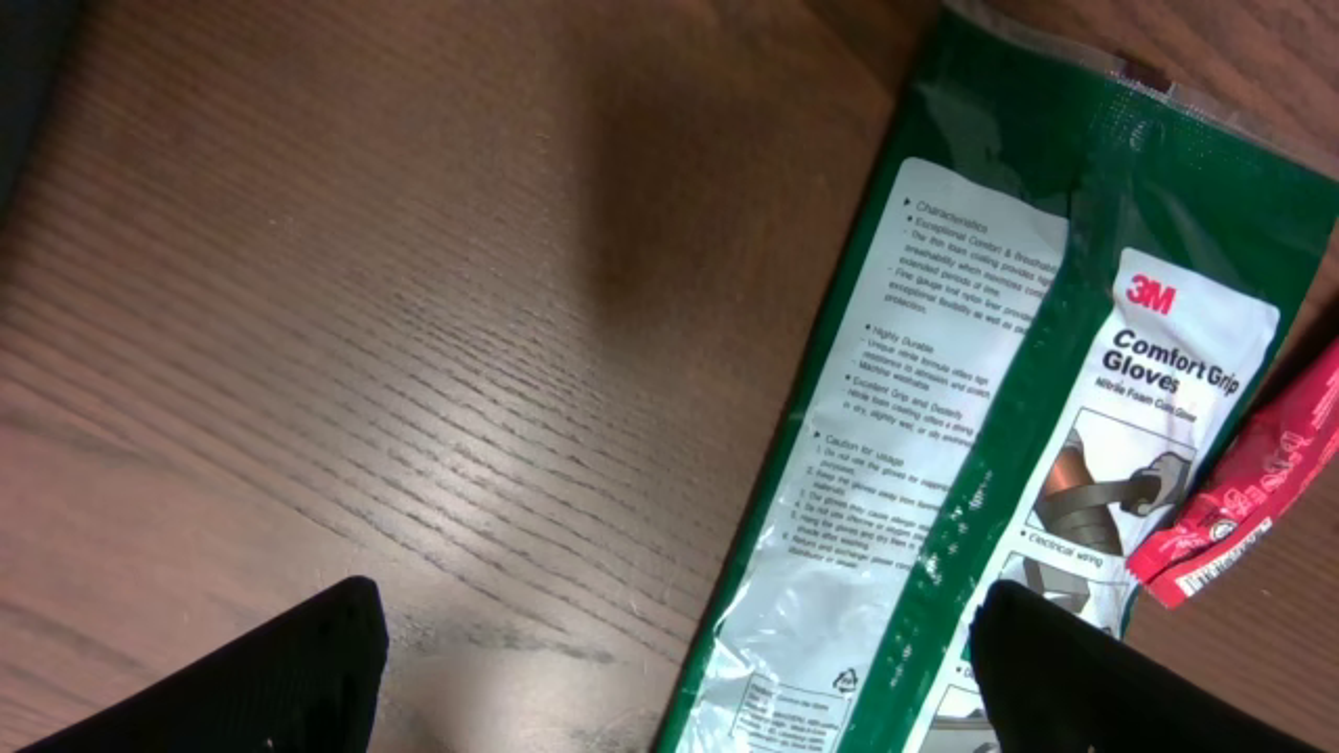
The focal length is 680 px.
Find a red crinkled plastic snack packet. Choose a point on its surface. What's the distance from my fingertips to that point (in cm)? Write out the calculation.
Where the fingertips would meet: at (668, 618), depth ≈ 9.5 cm
Red crinkled plastic snack packet: at (1277, 459), depth ≈ 20.2 cm
Forward = object depth − fingertip depth = 20.2 − 9.5 = 10.7 cm
Right of the fingertips ≈ 18.2 cm
Down from the fingertips ≈ -0.9 cm
Straight-line distance = √(forward² + right² + down²) = √(10.7² + 18.2² + (-0.9)²) = 21.1 cm
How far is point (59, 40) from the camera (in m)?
0.171
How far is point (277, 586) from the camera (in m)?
0.207
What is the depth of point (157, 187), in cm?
18.1
